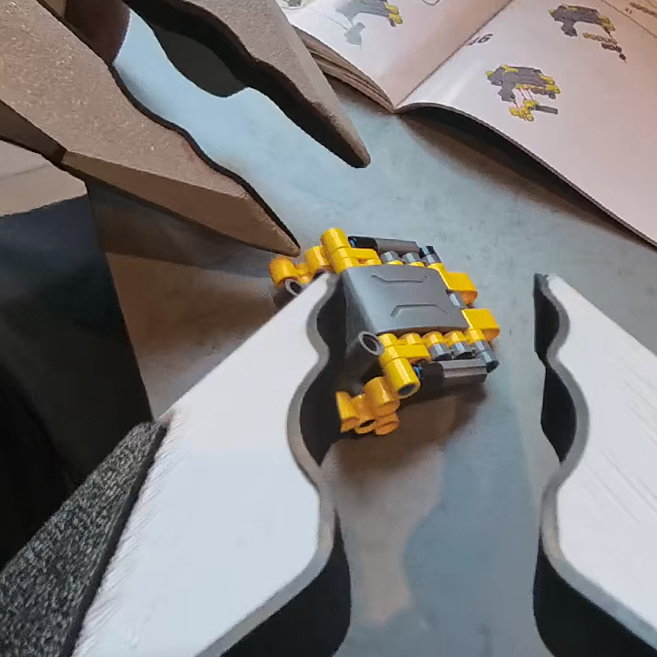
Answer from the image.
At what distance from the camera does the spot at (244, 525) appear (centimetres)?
7.8

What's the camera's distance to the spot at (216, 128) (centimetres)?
25.4

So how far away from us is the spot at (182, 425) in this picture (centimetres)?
9.6

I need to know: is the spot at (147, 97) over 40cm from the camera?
Nope

